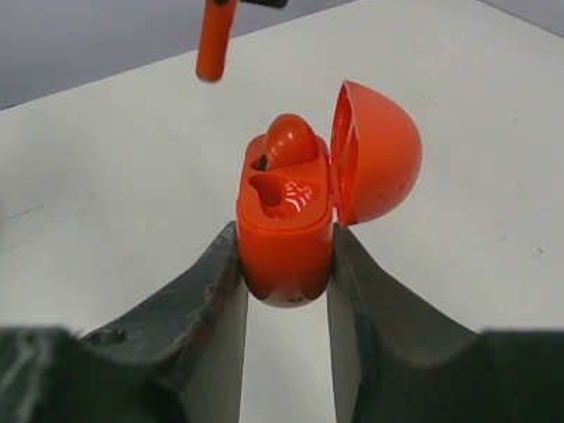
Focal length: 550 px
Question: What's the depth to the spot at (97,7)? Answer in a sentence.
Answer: The camera sees the spot at (97,7) at a depth of 0.704m.

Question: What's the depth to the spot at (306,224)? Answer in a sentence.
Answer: The camera sees the spot at (306,224) at a depth of 0.110m.

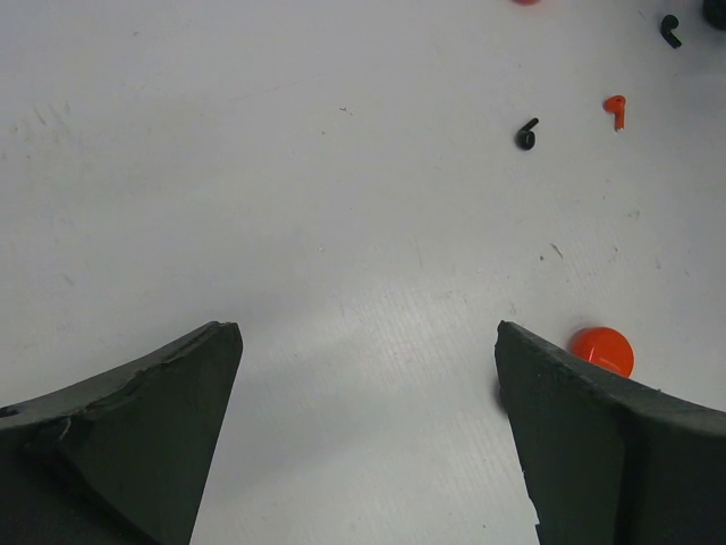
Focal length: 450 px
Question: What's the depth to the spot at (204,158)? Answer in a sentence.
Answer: The camera sees the spot at (204,158) at a depth of 0.345m.

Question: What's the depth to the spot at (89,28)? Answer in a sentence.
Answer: The camera sees the spot at (89,28) at a depth of 0.348m.

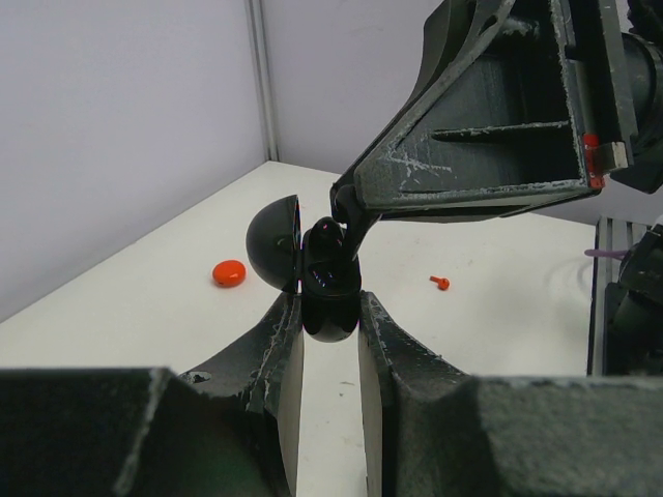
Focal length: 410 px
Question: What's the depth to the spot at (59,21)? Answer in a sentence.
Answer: The camera sees the spot at (59,21) at a depth of 0.546m.

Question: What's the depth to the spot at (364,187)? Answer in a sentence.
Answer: The camera sees the spot at (364,187) at a depth of 0.124m.

